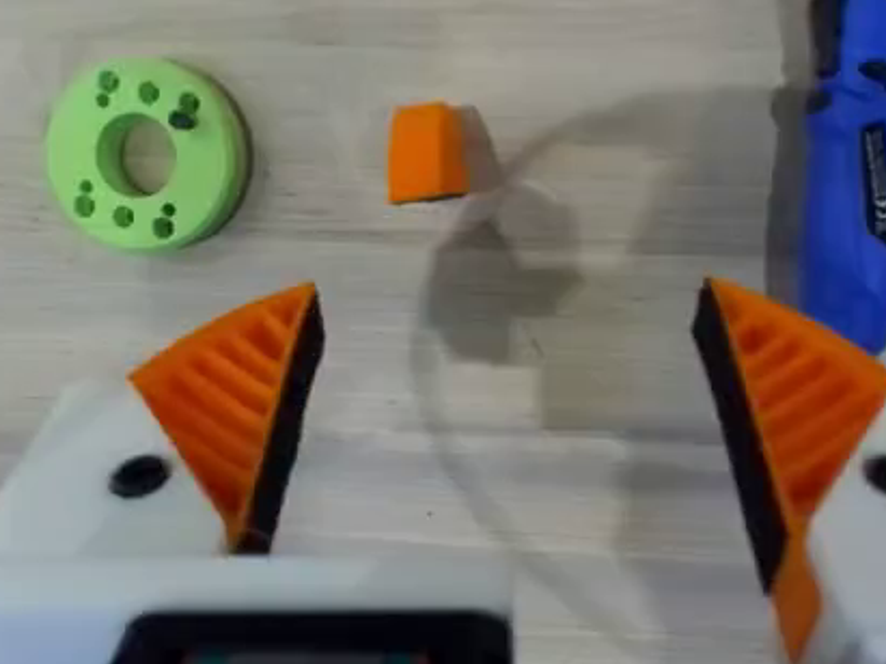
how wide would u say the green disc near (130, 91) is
It measures about 9.1 centimeters.
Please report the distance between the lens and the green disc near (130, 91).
I'd say 35.3 centimeters.
